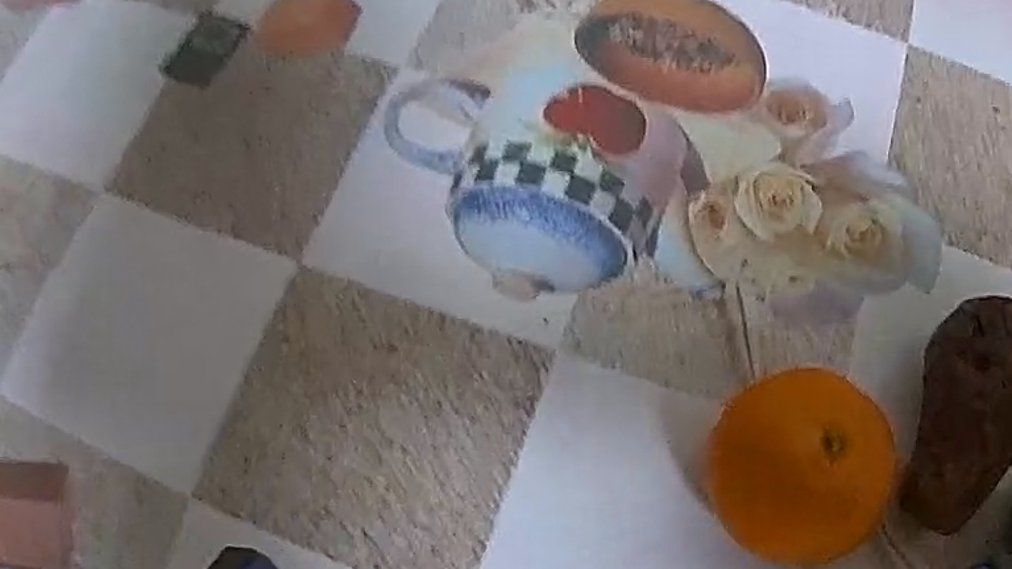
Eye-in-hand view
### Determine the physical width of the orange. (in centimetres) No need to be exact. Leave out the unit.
4

